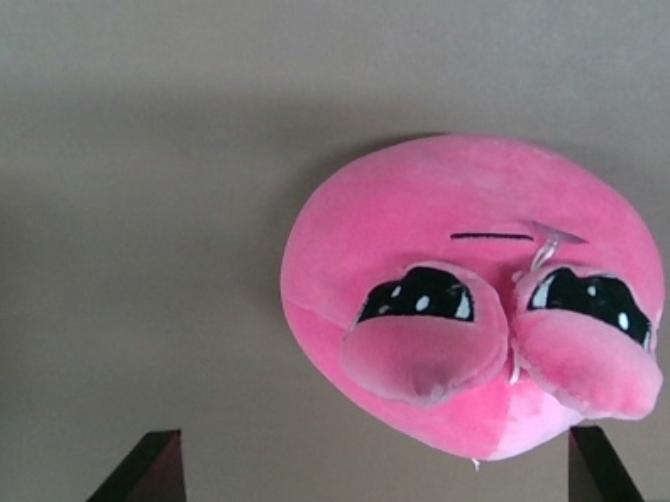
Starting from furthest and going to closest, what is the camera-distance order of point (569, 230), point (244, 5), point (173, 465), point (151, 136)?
point (151, 136) → point (244, 5) → point (569, 230) → point (173, 465)

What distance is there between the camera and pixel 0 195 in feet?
1.40

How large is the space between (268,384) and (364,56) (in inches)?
8.48

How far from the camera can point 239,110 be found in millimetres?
388

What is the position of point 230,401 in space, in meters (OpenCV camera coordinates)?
(-0.066, 0.096, 0.442)

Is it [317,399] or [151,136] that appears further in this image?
[317,399]

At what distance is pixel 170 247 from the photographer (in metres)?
0.42

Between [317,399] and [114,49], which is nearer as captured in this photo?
[114,49]

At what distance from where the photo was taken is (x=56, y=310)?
0.44 metres

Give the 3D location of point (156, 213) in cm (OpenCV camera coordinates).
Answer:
(-10.7, -2.3, 41.4)

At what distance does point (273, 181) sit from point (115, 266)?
115mm

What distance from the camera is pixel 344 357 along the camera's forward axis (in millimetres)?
234

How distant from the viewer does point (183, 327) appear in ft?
1.42

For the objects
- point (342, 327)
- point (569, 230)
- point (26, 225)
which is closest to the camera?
point (569, 230)

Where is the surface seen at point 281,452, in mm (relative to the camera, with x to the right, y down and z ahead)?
(-33, 131, 448)

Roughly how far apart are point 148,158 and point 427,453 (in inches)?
10.08

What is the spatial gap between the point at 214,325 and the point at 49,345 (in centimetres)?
10.9

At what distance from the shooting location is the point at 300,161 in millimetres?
391

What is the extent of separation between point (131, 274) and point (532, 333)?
284mm

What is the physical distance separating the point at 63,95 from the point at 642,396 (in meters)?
0.35

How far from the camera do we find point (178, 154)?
401 millimetres

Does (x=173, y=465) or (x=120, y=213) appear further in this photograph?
(x=120, y=213)

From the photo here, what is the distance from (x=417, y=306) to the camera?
0.742ft
